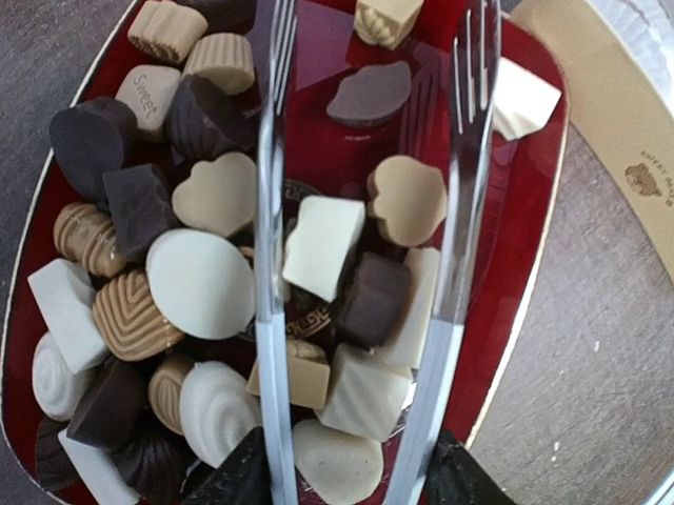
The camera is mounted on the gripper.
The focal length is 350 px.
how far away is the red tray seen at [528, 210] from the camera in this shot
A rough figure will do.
Around 114 millimetres.

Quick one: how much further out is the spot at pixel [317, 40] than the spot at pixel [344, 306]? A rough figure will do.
It's 20 millimetres farther away.

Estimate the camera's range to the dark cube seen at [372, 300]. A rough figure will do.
Roughly 96 millimetres.

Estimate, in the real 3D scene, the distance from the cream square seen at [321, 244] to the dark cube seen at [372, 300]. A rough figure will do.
roughly 20 millimetres

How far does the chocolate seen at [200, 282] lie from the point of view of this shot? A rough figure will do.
The depth is 89 millimetres.

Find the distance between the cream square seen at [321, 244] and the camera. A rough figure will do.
93 millimetres from the camera.

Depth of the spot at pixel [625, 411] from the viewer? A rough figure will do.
Around 137 millimetres.

